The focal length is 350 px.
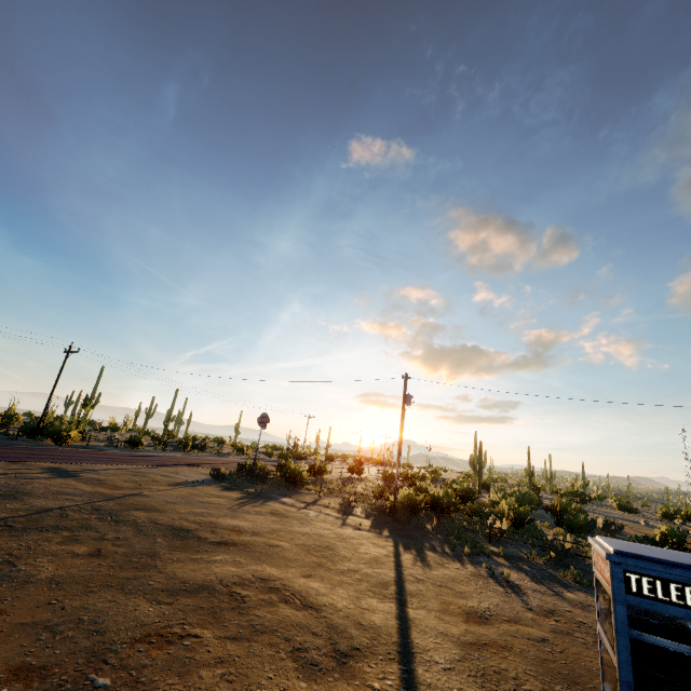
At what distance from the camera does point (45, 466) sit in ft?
56.2

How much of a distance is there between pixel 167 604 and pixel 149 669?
1886 millimetres

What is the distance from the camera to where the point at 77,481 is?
15.1 meters

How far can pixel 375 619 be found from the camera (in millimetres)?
6957

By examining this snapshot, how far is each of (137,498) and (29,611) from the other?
8744 mm

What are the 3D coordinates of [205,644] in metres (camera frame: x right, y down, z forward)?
(-2.17, 4.63, 5.36)

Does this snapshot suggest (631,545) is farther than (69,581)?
No

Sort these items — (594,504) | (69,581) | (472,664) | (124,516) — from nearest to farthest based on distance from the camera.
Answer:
(472,664) → (69,581) → (124,516) → (594,504)

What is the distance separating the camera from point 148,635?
17.6 ft

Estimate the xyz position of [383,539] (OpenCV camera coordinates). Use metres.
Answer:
(1.52, 7.70, 13.73)

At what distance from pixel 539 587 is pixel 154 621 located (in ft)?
35.7

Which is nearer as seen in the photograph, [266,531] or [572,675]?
[572,675]

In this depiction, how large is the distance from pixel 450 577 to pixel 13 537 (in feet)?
38.2

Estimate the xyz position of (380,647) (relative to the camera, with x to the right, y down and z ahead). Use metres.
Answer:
(0.61, 5.24, 6.00)

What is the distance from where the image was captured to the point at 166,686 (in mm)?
4391

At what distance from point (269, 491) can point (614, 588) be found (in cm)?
2070

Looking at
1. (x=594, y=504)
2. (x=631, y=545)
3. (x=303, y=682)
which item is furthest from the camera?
(x=594, y=504)

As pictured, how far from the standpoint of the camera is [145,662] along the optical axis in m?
4.77

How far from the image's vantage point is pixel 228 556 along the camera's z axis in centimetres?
914

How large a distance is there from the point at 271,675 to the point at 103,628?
9.03 feet

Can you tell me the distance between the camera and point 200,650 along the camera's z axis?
5180mm

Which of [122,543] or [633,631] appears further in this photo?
[122,543]

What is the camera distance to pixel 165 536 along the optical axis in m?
9.92
